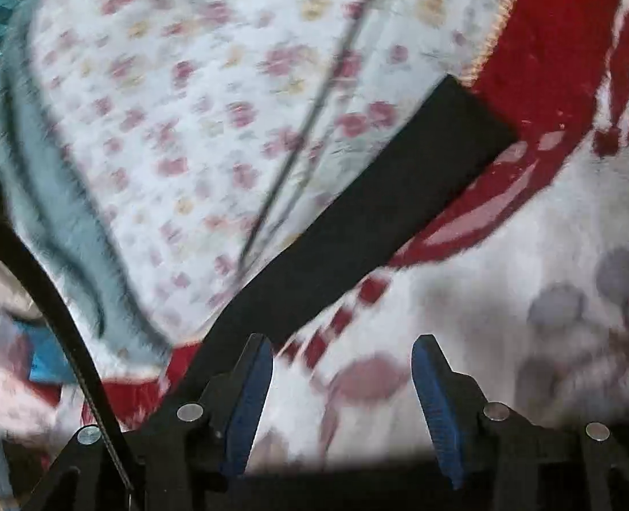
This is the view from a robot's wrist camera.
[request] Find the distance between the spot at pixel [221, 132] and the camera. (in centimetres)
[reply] 33.0 cm.
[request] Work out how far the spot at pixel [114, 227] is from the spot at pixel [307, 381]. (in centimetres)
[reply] 41.3 cm.
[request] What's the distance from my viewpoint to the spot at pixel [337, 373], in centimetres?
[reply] 20.6 cm.
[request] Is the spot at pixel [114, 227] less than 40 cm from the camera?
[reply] No.
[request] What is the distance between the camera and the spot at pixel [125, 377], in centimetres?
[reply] 72.6 cm.
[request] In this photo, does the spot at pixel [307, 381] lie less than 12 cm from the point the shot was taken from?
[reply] No.
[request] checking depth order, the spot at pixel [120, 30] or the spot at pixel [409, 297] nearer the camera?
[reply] The spot at pixel [409, 297].
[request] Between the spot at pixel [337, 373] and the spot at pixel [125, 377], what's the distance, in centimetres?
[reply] 73.3 cm.
